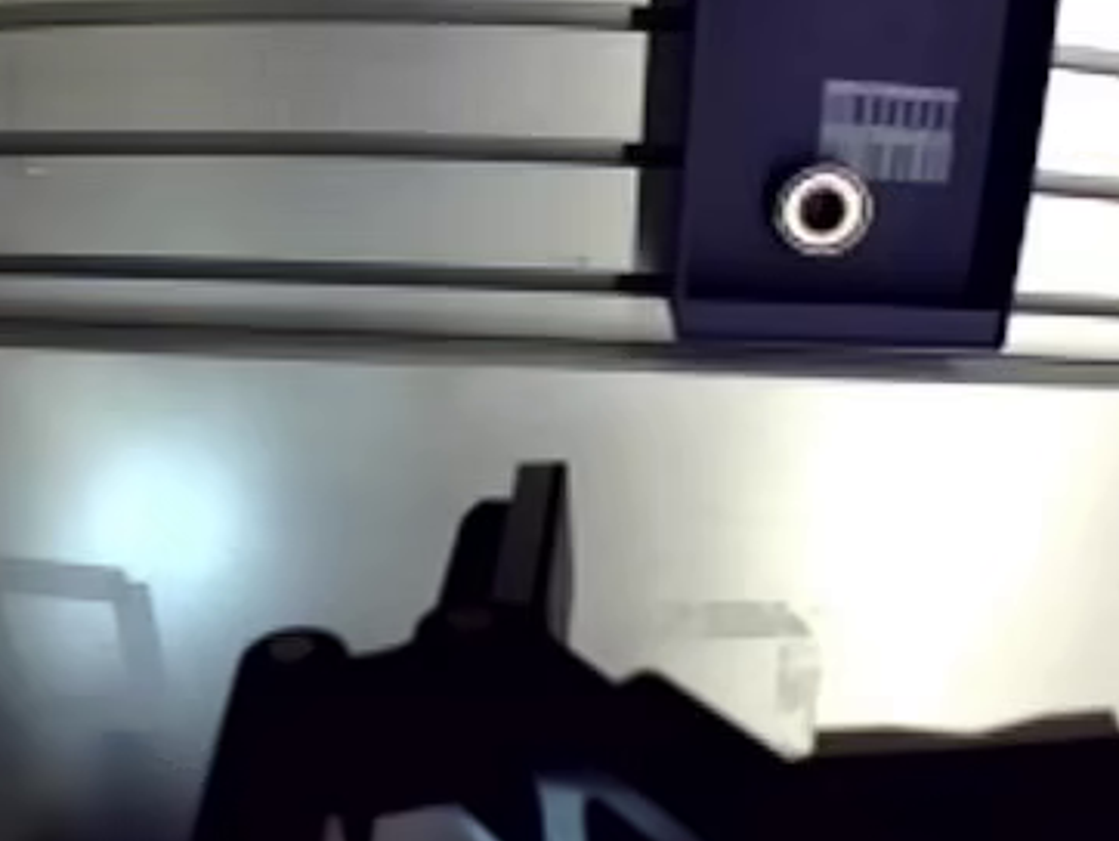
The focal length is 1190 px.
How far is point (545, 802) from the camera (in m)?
0.109
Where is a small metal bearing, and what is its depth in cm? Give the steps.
Pixel: (820, 202)
Edge pixels: (777, 210), (873, 210)
Size in pixels = 873 − 777 = 96 px
Actual size ≈ 3.5 cm
Distance from the camera = focal length × actual size ÷ size in pixels = 1190 × 3.5 ÷ 96 = 43.4 cm
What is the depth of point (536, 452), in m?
0.462
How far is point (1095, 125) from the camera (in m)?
0.429
